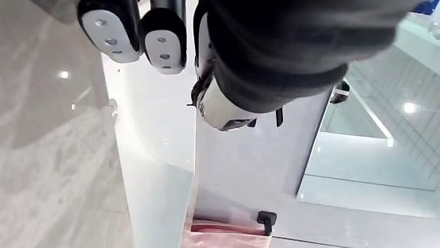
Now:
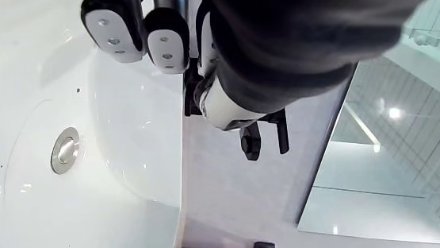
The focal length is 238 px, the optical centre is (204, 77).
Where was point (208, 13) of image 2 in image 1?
on the gripper
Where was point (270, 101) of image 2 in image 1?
on the gripper
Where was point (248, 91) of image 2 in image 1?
on the gripper
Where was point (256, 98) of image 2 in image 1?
on the gripper
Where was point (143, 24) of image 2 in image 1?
on the gripper
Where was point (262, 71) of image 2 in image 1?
on the gripper
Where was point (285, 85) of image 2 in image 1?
on the gripper
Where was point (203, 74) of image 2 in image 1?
on the gripper
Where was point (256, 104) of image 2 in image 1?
on the gripper
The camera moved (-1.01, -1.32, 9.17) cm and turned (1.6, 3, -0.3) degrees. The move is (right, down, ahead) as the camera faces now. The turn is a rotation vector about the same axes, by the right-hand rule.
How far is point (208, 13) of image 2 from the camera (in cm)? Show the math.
In image 1: it moves with the camera, so can't triangulate
Estimated depth ≈ 7.9 cm
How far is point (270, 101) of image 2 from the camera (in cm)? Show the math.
In image 1: it moves with the camera, so can't triangulate
Estimated depth ≈ 7.7 cm
